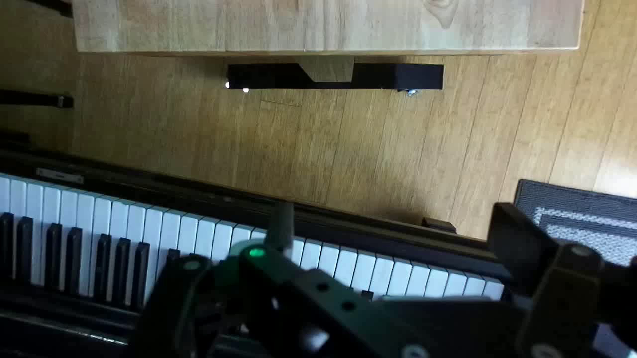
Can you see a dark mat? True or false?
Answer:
True.
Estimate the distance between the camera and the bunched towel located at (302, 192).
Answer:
I don't see any bunched towel in this image.
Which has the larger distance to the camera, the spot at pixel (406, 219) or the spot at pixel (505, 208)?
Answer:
The spot at pixel (406, 219) sits farther back.
